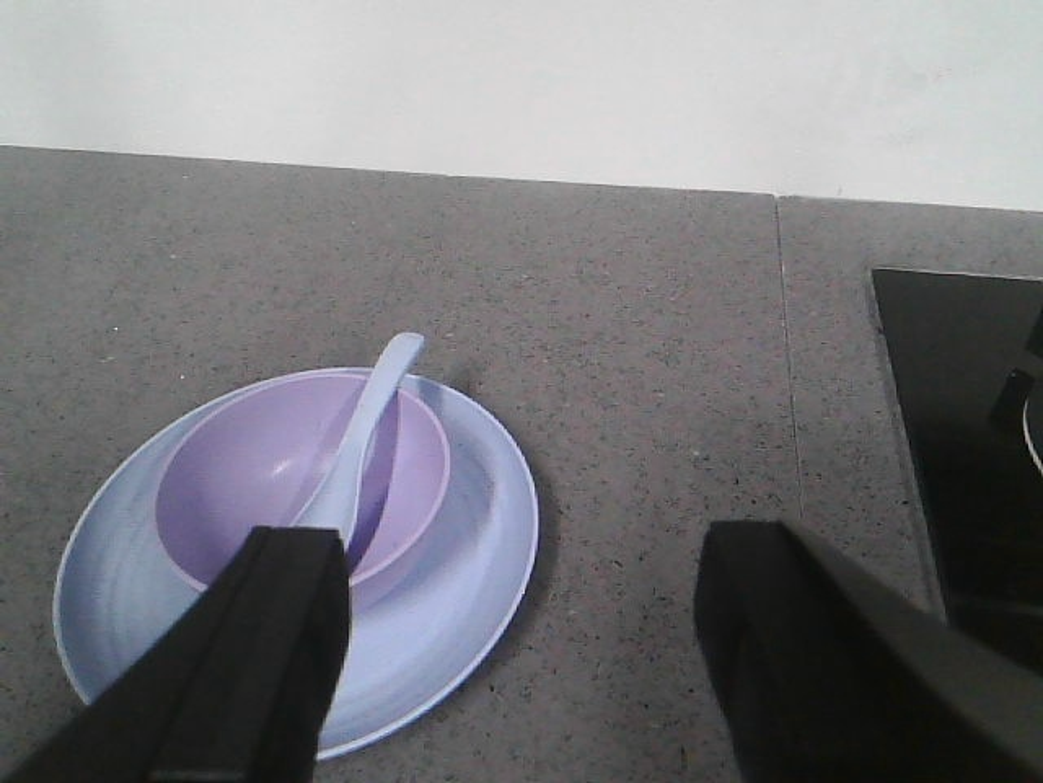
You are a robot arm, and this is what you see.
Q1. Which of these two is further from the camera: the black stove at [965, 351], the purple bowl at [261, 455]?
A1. black stove

